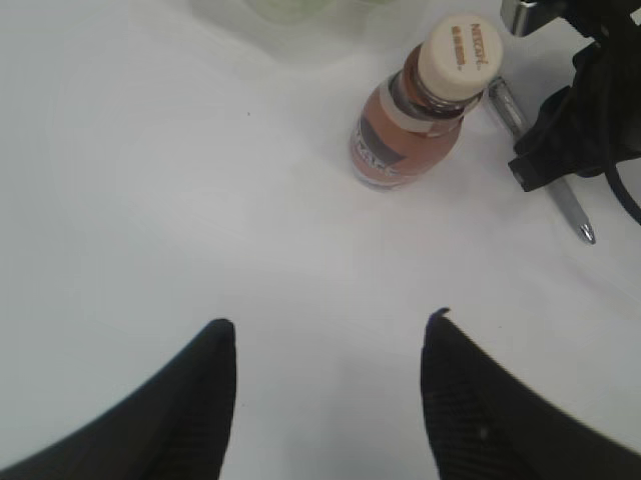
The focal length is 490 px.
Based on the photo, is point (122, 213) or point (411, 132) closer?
point (411, 132)

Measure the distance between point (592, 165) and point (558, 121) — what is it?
1.31 inches

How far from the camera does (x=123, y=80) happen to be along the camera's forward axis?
1.166 feet

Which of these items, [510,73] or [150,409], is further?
[510,73]

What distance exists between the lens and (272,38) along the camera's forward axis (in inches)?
14.39

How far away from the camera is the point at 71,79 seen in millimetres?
353

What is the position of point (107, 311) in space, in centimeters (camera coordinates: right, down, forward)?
(-14.7, 6.0, 34.0)

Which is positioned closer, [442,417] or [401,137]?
[442,417]

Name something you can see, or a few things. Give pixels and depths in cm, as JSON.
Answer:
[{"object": "coffee bottle", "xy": [416, 120], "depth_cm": 23.9}]

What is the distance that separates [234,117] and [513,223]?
0.22m

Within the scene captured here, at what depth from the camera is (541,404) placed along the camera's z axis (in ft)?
0.27

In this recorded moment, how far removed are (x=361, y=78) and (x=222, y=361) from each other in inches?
11.82

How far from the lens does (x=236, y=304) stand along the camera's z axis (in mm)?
345

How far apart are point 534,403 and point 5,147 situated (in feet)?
1.24

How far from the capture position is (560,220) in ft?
1.20

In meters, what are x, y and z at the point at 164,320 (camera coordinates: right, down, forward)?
(-0.108, 0.067, 0.342)

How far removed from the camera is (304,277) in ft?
1.15

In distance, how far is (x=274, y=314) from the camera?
346 mm
